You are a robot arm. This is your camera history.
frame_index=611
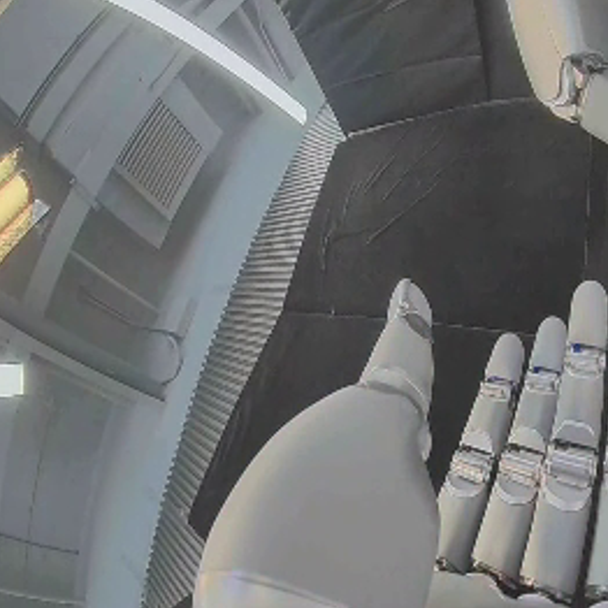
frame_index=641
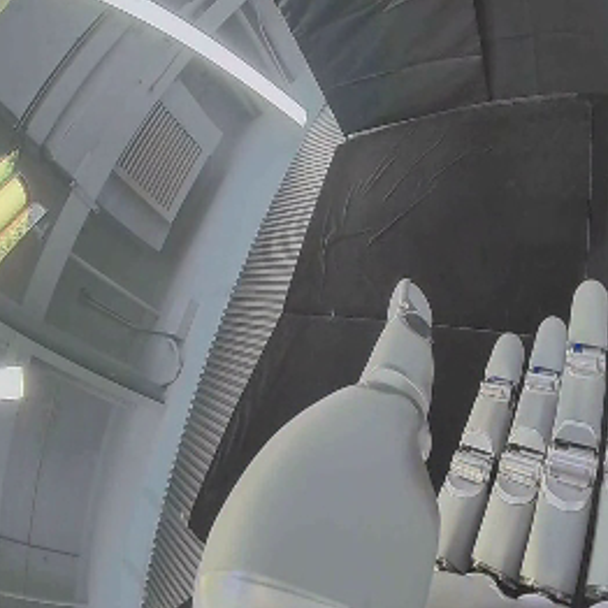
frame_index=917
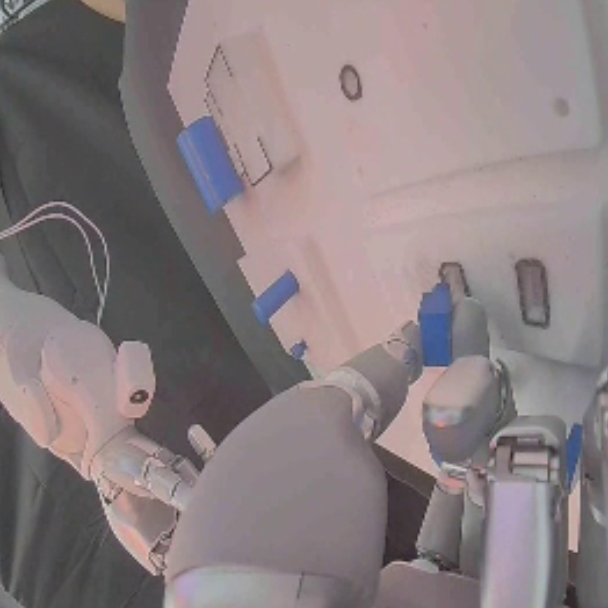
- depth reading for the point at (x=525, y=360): 0.12m
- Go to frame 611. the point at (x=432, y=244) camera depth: 0.86m
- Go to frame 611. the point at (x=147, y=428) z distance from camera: 1.69m
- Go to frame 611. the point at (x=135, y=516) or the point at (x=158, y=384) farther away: The point at (x=158, y=384)
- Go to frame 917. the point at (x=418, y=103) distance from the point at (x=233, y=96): 0.12m
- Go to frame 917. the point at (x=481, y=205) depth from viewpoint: 0.10m
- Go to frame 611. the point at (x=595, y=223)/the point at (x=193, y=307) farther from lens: The point at (x=193, y=307)
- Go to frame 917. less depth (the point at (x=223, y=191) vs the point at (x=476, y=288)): The point at (x=476, y=288)
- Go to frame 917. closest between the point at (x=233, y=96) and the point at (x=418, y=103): The point at (x=418, y=103)
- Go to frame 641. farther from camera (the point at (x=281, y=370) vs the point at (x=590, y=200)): The point at (x=281, y=370)
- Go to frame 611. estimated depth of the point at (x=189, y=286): 1.95m
